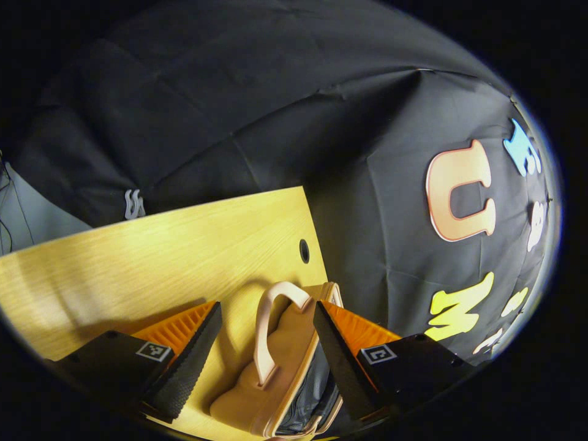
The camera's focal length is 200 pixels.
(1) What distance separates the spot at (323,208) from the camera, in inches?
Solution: roughly 19 in
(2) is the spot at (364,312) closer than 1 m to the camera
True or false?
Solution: true
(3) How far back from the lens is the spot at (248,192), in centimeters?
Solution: roughly 48 cm
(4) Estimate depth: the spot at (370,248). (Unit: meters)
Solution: roughly 0.48 m
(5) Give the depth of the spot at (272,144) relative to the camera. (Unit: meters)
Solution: roughly 0.45 m
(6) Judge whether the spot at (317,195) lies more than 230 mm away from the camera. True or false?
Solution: true
